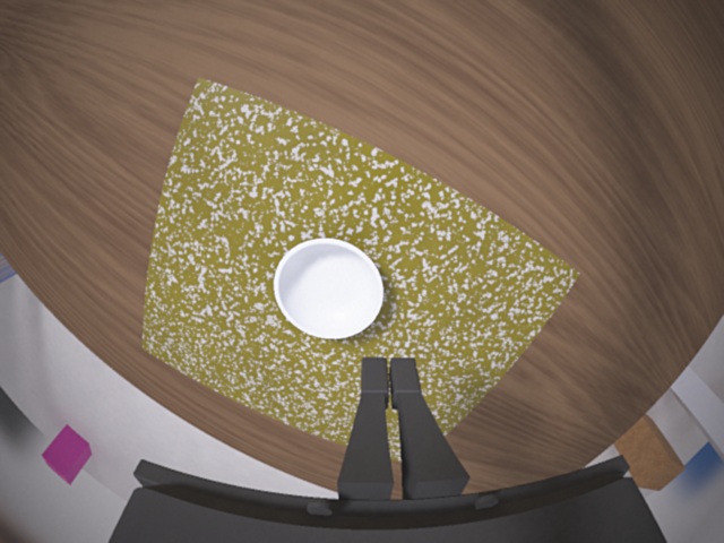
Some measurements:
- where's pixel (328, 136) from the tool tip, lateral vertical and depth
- 0.034 meters to the left; 0.083 meters up; 0.136 meters forward
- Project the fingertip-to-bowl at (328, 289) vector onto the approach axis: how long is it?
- 0.132 meters
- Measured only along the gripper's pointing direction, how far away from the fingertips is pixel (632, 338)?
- 0.121 meters
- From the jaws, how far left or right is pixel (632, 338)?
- 0.296 meters to the right
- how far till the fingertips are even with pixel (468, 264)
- 0.131 meters
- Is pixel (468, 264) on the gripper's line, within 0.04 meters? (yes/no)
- no
